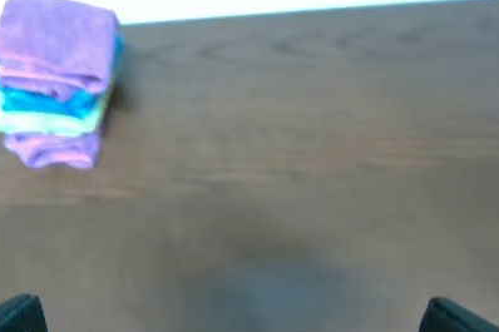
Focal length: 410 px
Input: Determine the vertical component, in the gripper camera image, of the purple cloth at <45, 51>'s offset from the gripper's pointing line. [mm] Format: JSON Positive means up.
Output: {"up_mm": 3}
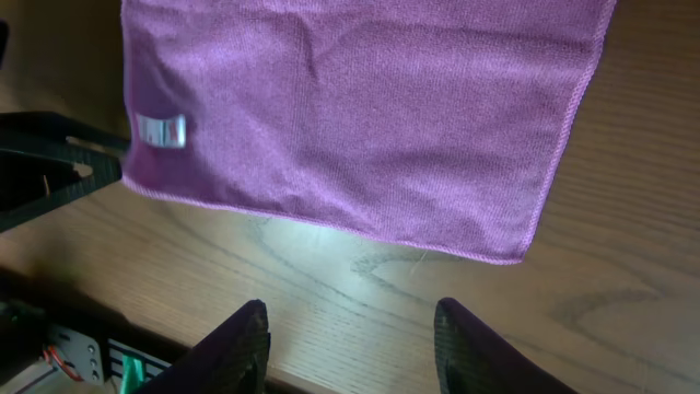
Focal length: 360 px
Input: Determine the vertical component, in the gripper camera image, of the white tag at <161, 131>'s offset from the gripper's pointing line. [mm] Format: JSON Count up as positive.
Output: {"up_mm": 3}
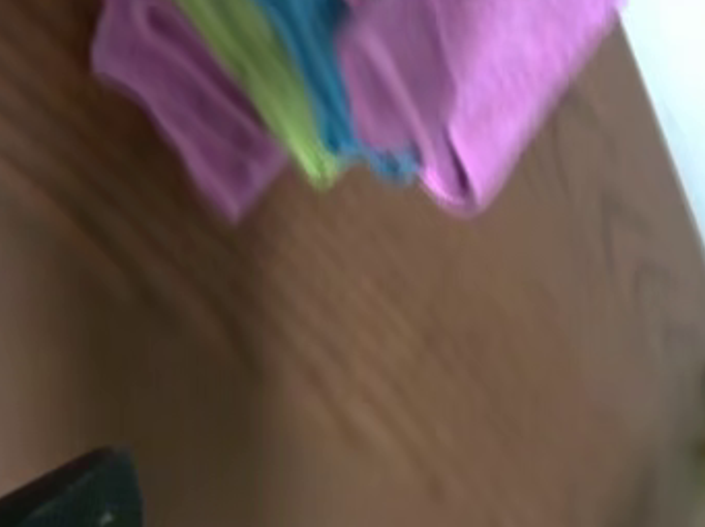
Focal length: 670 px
Input: Determine the vertical component, in the gripper camera image, of the purple cloth at <466, 46>'s offset from the gripper's pointing line. [mm] Format: JSON Count up as positive.
Output: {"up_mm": 41}
